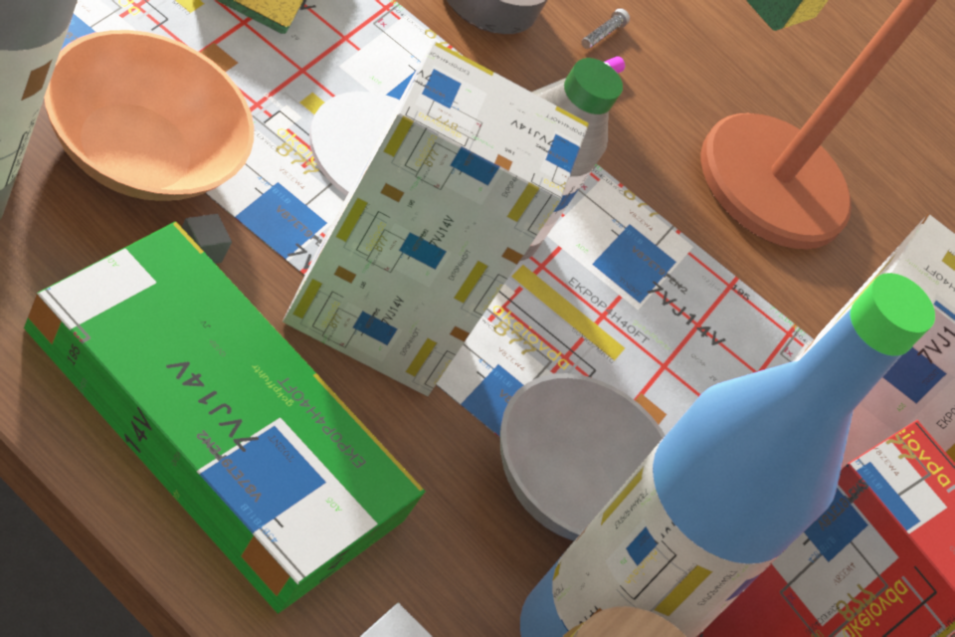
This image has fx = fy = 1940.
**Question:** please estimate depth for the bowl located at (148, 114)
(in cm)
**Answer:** 110.0 cm.

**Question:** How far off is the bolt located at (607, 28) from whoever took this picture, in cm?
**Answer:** 130.7 cm.

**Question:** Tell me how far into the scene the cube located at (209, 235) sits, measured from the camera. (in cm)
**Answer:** 104.5 cm.

